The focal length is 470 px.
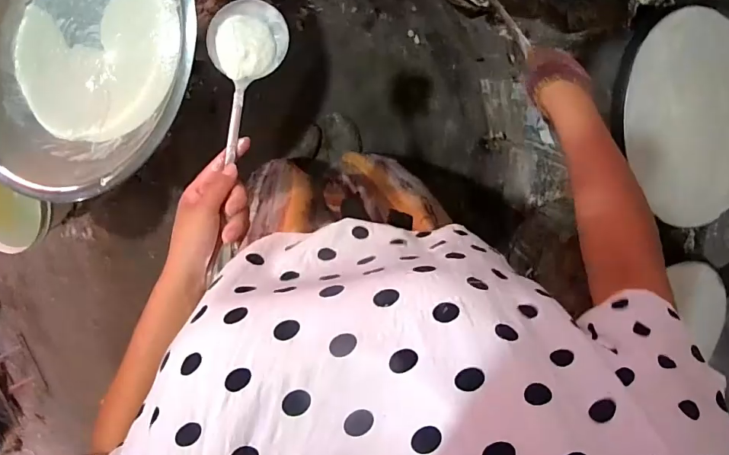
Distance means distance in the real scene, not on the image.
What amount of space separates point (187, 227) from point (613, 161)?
42.2 centimetres

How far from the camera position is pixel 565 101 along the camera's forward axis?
1.506 ft

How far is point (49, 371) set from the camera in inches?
66.34

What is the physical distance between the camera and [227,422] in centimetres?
24.2

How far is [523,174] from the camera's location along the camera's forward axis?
3.952ft

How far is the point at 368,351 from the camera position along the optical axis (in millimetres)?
274

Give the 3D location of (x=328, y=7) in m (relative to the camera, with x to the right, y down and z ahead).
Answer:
(-0.103, -0.632, 1.234)

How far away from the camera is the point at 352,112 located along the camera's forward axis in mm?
1413

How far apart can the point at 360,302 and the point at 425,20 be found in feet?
3.973

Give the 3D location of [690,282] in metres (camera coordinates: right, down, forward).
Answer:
(0.573, 0.117, 0.677)

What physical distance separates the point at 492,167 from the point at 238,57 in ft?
3.551

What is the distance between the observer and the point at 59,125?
803 millimetres

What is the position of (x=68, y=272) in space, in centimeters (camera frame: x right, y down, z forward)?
(-111.0, 20.5, 150.3)

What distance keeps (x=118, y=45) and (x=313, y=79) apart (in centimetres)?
69.1

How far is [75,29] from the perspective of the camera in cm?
74.4

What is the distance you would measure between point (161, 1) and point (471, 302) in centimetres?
79.4

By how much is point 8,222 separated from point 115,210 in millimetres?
645

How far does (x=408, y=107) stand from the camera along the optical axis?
1.402 m
